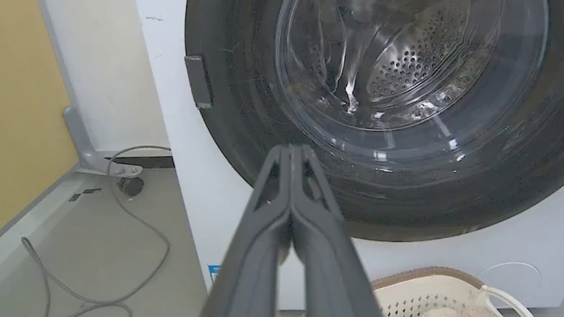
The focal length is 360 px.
Q1. Can you measure the point at (x=51, y=105) to the point at (x=2, y=302)?
a: 26.8 centimeters
b: 49.6 centimeters
A1. b: 49.6 centimeters

Q2. Range to the point at (x=2, y=302)?
a: 42.7 centimeters
b: 78.2 centimeters
A2. b: 78.2 centimeters

Q3. If I drew a straight line from the point at (x=502, y=282) to the point at (x=371, y=118), how long would it be?
a: 35.5 centimeters
b: 74.9 centimeters
A3. a: 35.5 centimeters

Q4. What is the distance between the point at (x=370, y=90) and the point at (x=493, y=9), measured point to point?
a: 8.0 centimeters
b: 1.7 centimeters
c: 17.3 centimeters
d: 3.7 centimeters
A4. c: 17.3 centimeters

Q5. Please report the distance between the lens and the point at (x=370, y=90).
a: 32.7 centimeters
b: 22.3 centimeters
c: 15.2 centimeters
d: 47.9 centimeters
A5. d: 47.9 centimeters

Q6. How far does the point at (x=51, y=105) lie from the point of view of this shot?
a: 99.3 centimeters
b: 215.5 centimeters
A6. a: 99.3 centimeters

Q7. How much distance separates the camera from the point at (x=442, y=67)?
a: 21.6 centimeters
b: 45.4 centimeters
c: 95.2 centimeters
d: 199.7 centimeters
A7. b: 45.4 centimeters

Q8. Which of the point at (x=493, y=9) or the point at (x=502, y=282) is the shorter distance from the camera?
a: the point at (x=493, y=9)
b: the point at (x=502, y=282)
A8. a: the point at (x=493, y=9)

